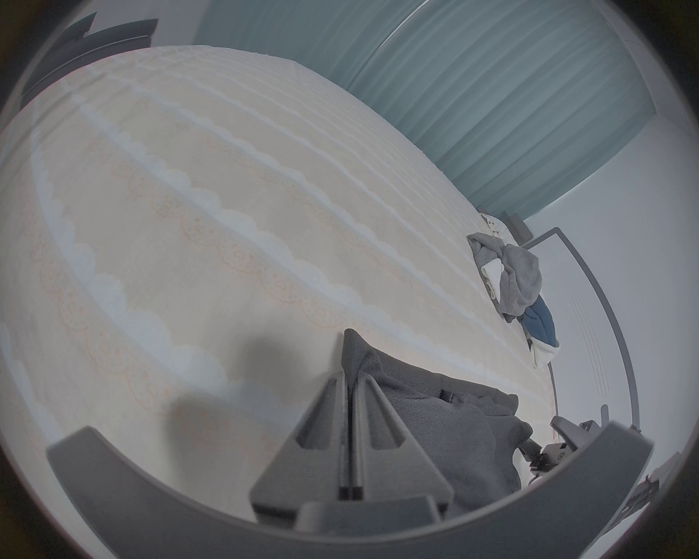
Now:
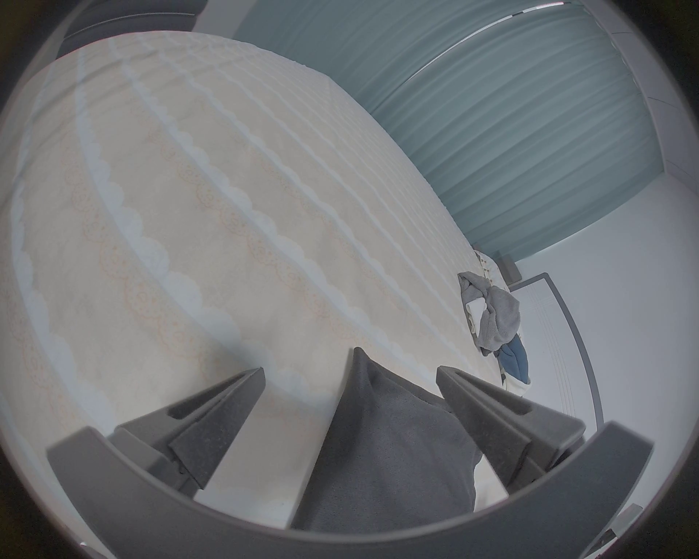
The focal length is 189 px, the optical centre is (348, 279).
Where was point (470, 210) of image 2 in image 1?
[469, 172]
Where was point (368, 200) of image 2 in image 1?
[347, 163]
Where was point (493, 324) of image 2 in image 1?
[514, 286]
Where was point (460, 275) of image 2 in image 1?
[469, 237]
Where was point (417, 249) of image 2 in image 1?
[416, 211]
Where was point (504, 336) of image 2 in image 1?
[528, 297]
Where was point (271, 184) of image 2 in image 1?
[216, 158]
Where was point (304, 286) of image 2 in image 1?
[259, 265]
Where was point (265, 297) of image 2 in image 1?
[203, 286]
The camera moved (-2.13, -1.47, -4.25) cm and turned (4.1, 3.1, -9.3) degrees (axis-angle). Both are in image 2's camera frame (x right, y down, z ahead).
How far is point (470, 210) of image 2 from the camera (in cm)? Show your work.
In image 1: (469, 172)
Lens distortion: too large to triangulate
Estimated depth ~ 125.6 cm
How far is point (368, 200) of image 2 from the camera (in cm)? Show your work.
In image 1: (347, 163)
Lens distortion: too large to triangulate
Estimated depth ~ 28.3 cm
